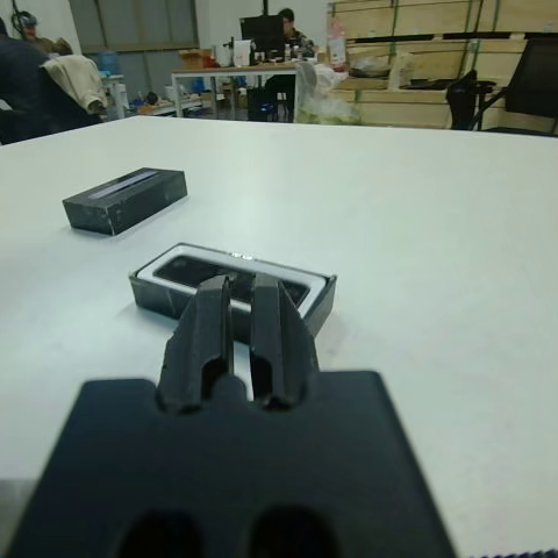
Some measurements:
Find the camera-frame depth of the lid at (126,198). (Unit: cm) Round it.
~30 cm

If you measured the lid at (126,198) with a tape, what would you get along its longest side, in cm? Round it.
~12 cm

